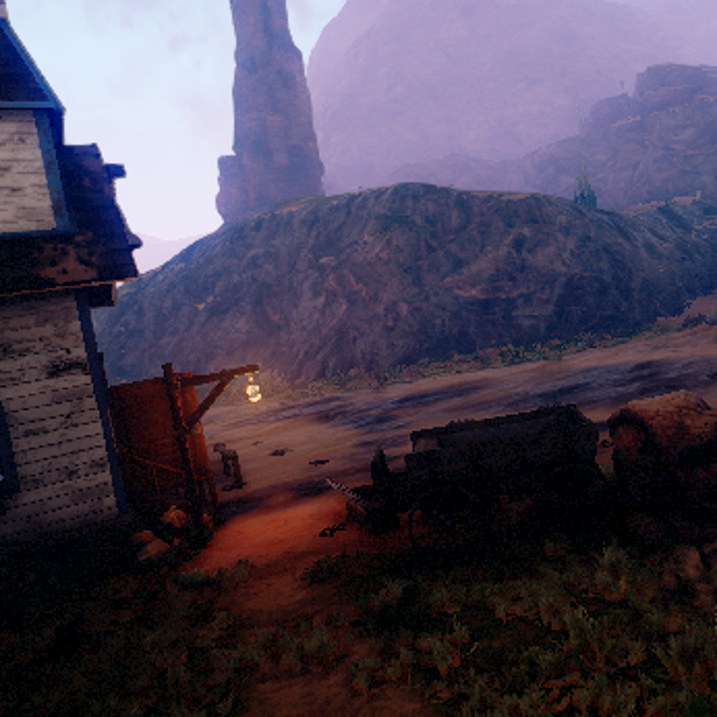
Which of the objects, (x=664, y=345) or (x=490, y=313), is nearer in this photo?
(x=664, y=345)

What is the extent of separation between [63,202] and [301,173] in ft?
208

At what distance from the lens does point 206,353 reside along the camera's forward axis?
49759 mm

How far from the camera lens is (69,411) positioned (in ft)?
38.8

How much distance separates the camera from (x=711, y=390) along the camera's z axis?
17.0m

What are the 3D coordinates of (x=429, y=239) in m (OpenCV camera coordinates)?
(4.99, -8.15, 44.27)

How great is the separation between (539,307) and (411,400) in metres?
14.8

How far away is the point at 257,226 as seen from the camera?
190 ft

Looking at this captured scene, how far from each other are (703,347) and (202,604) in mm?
22647

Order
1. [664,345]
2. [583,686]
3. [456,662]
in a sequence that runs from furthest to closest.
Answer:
[664,345] → [456,662] → [583,686]

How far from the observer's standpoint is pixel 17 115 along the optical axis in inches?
456

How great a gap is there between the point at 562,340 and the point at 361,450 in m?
20.4

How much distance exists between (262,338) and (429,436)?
38.0m

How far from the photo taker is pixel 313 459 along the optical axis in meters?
18.5

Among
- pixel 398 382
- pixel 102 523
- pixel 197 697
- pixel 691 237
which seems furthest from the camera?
pixel 691 237

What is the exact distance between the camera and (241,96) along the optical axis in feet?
238

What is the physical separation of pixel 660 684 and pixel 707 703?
0.46 m

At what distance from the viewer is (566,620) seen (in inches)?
255

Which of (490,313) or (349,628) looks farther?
(490,313)

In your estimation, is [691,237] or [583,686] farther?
[691,237]

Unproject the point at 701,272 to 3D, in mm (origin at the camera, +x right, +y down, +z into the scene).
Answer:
(22330, -5644, 40339)

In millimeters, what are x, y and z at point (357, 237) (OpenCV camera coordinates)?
(142, -9090, 49149)

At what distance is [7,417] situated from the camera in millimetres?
11507
